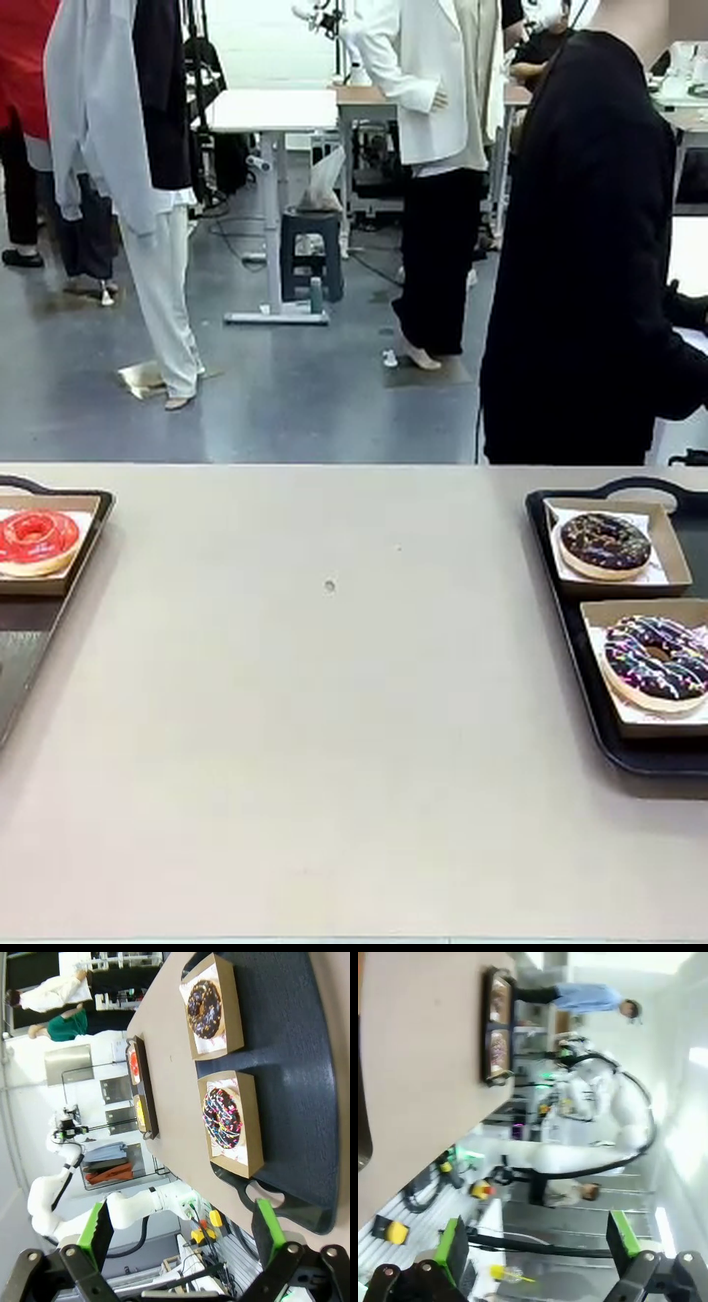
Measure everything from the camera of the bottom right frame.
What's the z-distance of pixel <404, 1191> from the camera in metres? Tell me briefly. I'd say 0.69 metres.
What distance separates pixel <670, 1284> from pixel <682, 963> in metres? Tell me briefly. Looks like 5.05 metres.
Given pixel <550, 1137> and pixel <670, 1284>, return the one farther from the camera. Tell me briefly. I think pixel <550, 1137>.
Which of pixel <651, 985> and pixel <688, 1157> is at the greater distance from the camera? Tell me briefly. The more distant is pixel <651, 985>.
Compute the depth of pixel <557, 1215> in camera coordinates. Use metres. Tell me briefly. I'd estimate 4.31 metres.
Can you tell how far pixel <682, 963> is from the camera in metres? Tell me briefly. Close to 3.39 metres.
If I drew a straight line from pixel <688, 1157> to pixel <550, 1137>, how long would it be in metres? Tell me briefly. 1.88 metres or so.
